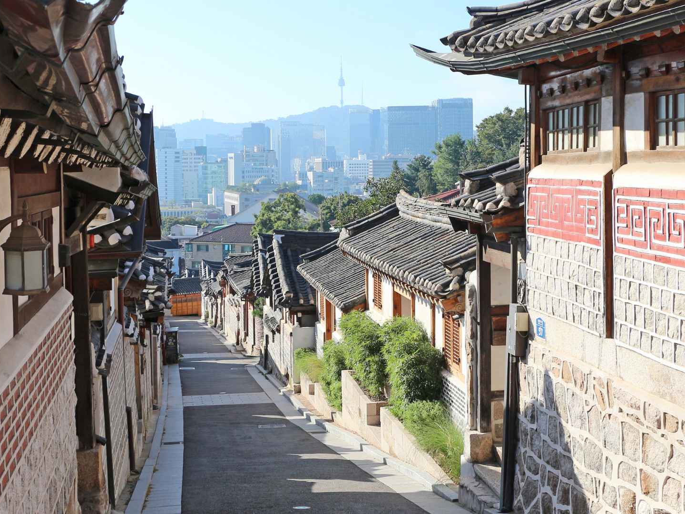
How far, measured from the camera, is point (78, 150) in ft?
16.3

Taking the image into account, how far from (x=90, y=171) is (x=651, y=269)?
5.43 m

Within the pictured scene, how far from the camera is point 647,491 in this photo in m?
7.25

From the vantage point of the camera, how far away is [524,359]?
10389 millimetres

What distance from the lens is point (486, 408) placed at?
13.1m

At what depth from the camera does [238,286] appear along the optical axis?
4650cm

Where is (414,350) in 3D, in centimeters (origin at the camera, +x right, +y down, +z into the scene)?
(144, 186, 1634)

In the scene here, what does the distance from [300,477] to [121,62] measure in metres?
12.5

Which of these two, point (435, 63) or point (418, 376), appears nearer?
point (435, 63)

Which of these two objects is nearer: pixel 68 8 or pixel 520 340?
pixel 68 8

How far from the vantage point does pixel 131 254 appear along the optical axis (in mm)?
12541

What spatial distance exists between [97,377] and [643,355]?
732cm

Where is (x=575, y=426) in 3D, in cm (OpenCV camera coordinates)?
(250, 182, 881)

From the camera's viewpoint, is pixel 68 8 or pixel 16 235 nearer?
pixel 68 8

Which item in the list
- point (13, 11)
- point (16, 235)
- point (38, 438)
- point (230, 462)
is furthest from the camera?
point (230, 462)

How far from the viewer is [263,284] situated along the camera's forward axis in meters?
38.3

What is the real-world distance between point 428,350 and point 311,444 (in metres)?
5.26

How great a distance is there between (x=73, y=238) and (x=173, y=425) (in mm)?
14605

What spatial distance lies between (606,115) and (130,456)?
11.5m

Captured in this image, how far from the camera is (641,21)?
19.3ft

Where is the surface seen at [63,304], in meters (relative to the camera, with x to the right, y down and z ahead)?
(-2.71, 0.46, 8.00)

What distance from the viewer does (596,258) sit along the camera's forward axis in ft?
27.1

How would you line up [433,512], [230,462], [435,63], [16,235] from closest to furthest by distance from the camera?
[16,235]
[435,63]
[433,512]
[230,462]
